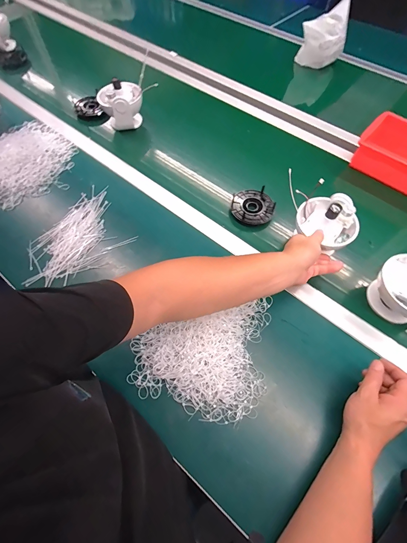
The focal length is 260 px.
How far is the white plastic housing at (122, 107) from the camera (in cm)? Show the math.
Opposite edges: (115, 78), (116, 131)
Real size ≈ 14.9 cm
Apparent size = √((116 − 115)² + (131 − 78)²) = 53 px
Depth = focal length × real size / apparent size = 260 × 14.9 / 53 = 73.1 cm
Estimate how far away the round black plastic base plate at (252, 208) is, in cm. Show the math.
Opposite edges: (230, 206), (275, 206)
Real size ≈ 10.6 cm
Apparent size = 275 − 230 = 45 px
Depth = focal length × real size / apparent size = 260 × 10.6 / 45 = 61.2 cm
